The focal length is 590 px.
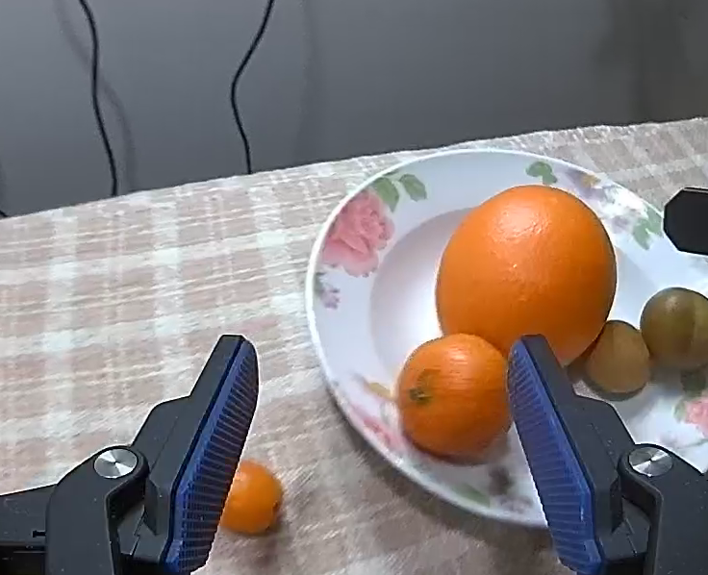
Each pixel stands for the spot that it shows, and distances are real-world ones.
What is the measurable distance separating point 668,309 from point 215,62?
364mm

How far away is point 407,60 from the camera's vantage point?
0.473 meters

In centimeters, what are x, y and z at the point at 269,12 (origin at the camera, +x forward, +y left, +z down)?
(39.2, 6.3, -19.7)

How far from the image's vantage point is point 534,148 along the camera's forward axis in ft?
1.093

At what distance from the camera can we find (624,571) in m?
0.065

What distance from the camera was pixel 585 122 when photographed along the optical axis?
603 mm

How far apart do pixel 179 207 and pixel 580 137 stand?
24.5cm

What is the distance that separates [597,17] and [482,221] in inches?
16.83

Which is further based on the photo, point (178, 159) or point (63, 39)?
point (178, 159)

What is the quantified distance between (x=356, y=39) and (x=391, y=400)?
34.4 centimetres

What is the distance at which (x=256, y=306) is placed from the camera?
0.799 ft

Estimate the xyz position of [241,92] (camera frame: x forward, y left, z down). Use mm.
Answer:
(451, 91, -154)

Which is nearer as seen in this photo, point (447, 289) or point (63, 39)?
point (447, 289)

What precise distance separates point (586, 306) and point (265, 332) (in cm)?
12.3

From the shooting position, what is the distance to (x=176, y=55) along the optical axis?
0.407 metres

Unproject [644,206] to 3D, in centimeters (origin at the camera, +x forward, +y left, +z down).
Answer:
(25.4, -13.7, -3.5)

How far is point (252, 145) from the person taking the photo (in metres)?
0.494

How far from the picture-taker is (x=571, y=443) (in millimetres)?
85

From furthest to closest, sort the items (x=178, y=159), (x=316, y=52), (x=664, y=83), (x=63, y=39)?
(x=664, y=83) > (x=178, y=159) > (x=316, y=52) > (x=63, y=39)

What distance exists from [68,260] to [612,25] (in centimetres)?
53.0

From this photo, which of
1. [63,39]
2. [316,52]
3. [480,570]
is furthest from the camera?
[316,52]

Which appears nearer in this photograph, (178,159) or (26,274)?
(26,274)

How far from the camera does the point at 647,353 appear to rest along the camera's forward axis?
0.205 m
